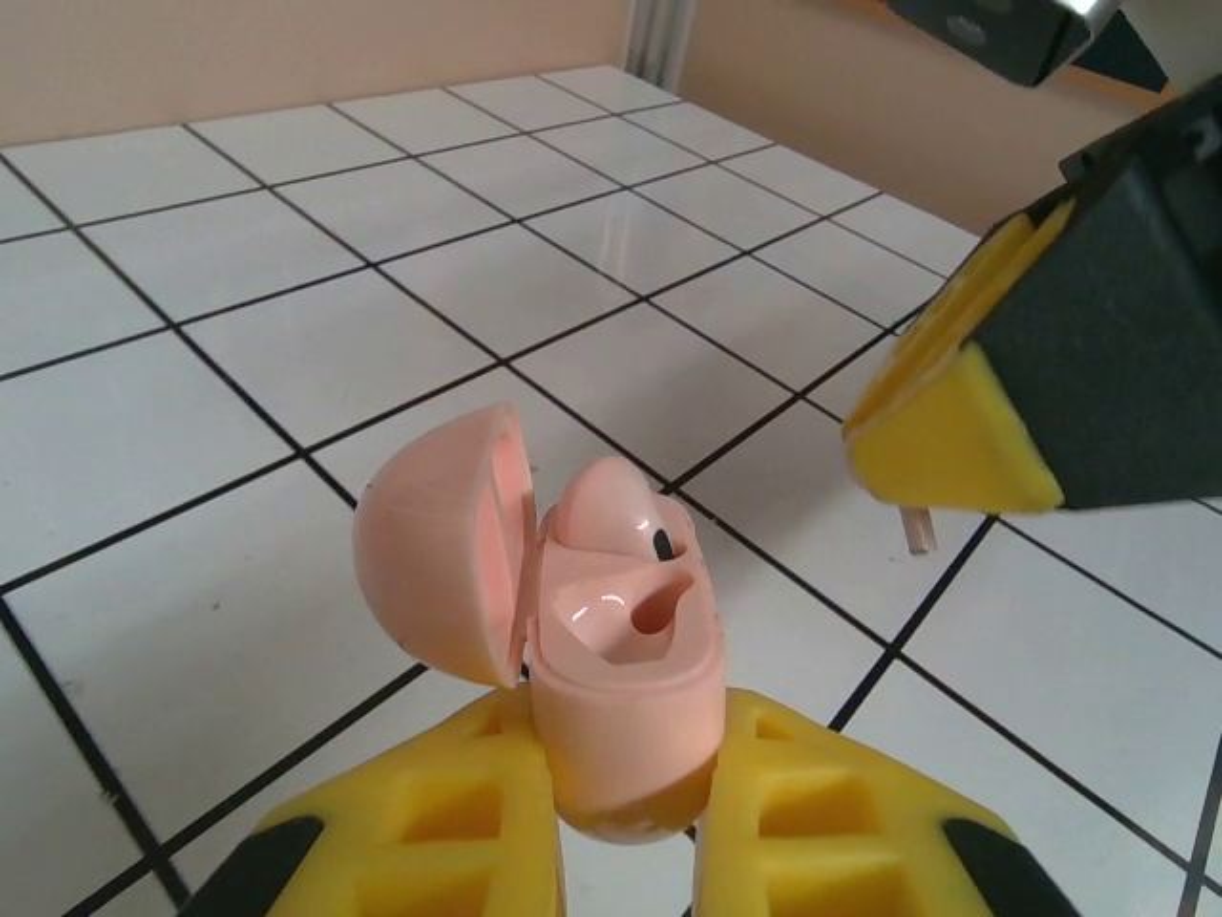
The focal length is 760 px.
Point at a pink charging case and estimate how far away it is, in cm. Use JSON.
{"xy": [472, 591], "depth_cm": 7.0}
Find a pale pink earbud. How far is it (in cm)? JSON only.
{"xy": [608, 514], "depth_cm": 9.2}
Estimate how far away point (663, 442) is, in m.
0.320
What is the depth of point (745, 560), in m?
0.278
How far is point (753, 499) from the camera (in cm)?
30.4
